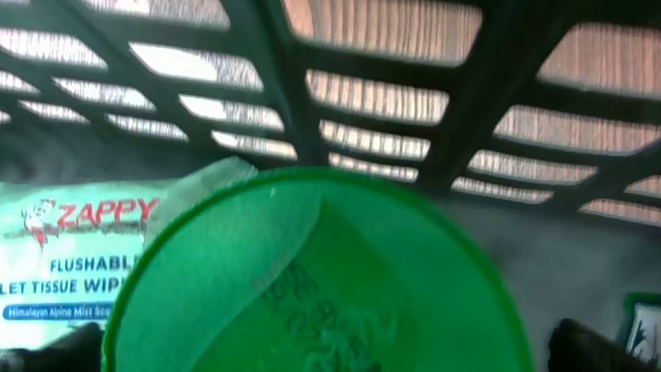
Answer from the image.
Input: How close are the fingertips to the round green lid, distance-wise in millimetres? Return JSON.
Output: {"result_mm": 33}
